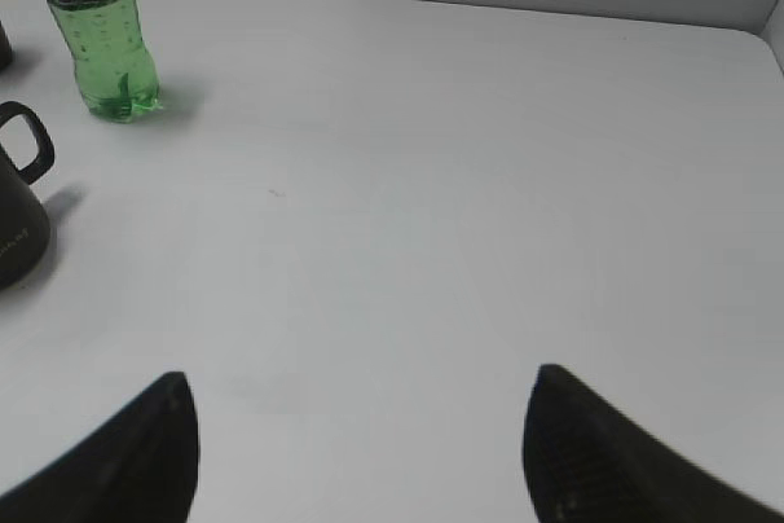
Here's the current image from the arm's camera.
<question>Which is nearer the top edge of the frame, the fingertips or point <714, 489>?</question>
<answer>The fingertips</answer>
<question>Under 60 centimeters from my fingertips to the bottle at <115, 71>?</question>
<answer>Yep</answer>
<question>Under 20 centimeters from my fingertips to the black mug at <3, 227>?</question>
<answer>Nope</answer>
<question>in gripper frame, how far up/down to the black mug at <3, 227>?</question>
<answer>Down 5.0 centimeters</answer>
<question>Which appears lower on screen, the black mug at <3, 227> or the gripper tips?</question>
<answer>The gripper tips</answer>
